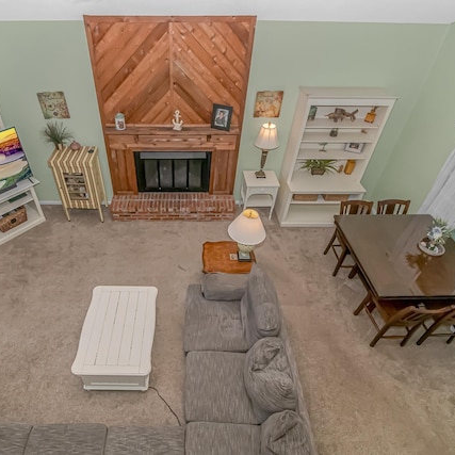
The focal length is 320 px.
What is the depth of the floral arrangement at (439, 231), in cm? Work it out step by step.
Edges: (435, 217), (435, 246)
Real size ≈ 32.7 cm
Apparent size = 246 − 217 = 29 px
Distance from the camera = focal length × real size / apparent size = 320 × 32.7 / 29 = 360.8 cm
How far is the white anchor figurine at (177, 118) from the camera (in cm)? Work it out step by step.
Edges: (177, 109), (177, 131)
Real size ≈ 32.1 cm
Apparent size = 131 − 109 = 22 px
Distance from the camera = focal length × real size / apparent size = 320 × 32.1 / 22 = 466.9 cm
